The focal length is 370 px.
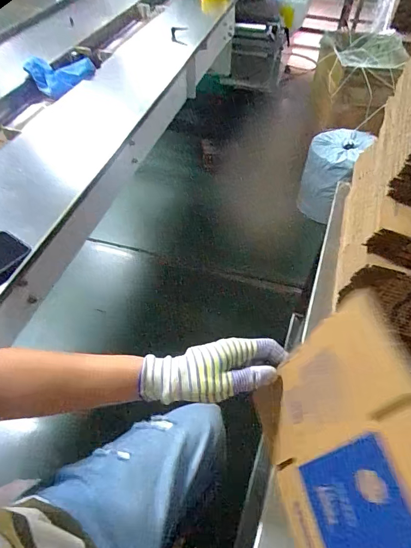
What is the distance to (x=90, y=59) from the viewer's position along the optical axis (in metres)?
1.045

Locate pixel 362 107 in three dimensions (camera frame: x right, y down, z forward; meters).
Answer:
(0.828, -0.880, 1.943)

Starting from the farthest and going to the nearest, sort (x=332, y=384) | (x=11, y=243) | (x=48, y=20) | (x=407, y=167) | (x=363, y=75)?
1. (x=363, y=75)
2. (x=48, y=20)
3. (x=11, y=243)
4. (x=407, y=167)
5. (x=332, y=384)

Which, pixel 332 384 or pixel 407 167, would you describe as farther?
pixel 407 167

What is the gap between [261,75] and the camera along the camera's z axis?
2.227 meters

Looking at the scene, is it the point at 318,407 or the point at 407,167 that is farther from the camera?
the point at 407,167

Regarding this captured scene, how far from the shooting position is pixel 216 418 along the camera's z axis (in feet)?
2.499

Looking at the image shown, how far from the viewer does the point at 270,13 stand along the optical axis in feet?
6.555

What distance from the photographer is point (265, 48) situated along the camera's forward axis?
6.818 feet

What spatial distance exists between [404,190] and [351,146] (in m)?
1.471

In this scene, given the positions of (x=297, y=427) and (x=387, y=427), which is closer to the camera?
(x=387, y=427)

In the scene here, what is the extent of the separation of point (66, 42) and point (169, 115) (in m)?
0.359

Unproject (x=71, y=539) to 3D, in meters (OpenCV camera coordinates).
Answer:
(-0.158, 0.313, 0.434)

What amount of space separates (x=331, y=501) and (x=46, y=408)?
11.71 inches

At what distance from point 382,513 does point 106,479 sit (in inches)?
16.49

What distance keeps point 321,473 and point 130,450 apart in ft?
1.205

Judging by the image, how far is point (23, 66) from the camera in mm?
990

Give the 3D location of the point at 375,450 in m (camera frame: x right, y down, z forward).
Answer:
(0.126, 0.131, 0.273)

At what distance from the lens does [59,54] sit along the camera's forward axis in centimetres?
102.8

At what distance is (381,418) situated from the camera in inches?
10.55

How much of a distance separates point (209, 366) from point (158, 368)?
5.4 cm

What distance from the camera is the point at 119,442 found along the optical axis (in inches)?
24.38

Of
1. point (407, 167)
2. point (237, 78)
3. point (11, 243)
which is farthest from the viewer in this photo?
point (237, 78)
